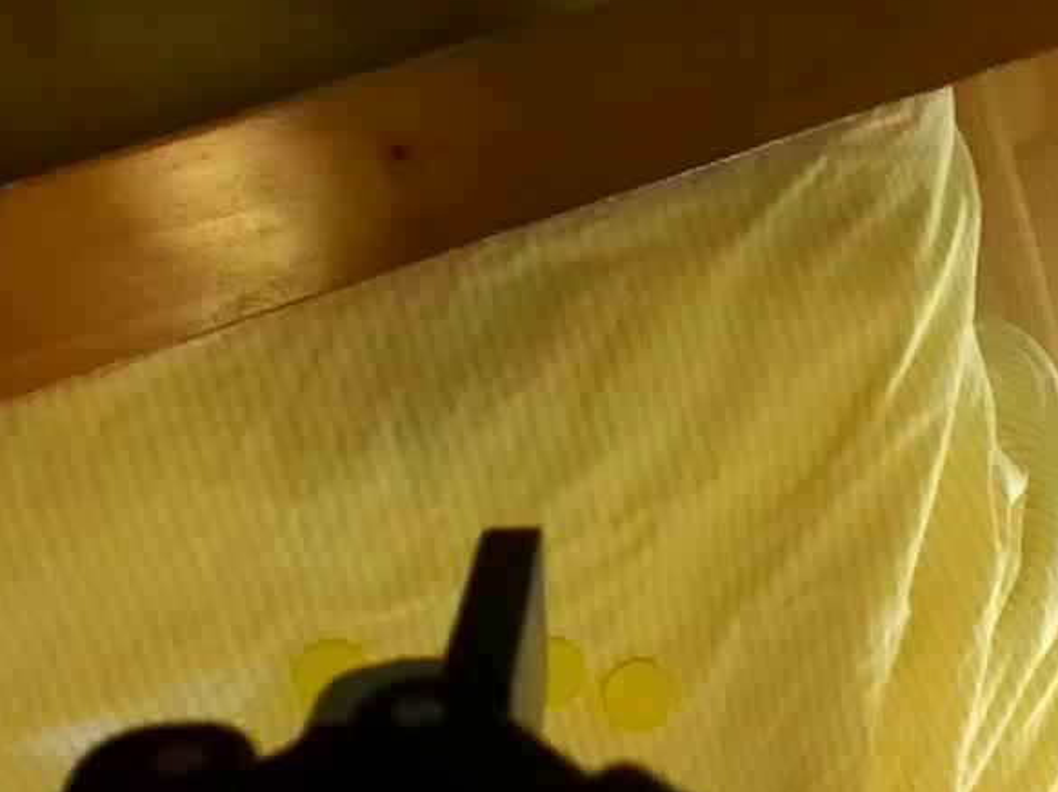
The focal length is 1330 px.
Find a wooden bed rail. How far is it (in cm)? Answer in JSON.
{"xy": [308, 197], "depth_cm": 49.9}
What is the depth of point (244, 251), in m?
0.493
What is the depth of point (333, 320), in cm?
56.5
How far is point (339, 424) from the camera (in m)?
0.570
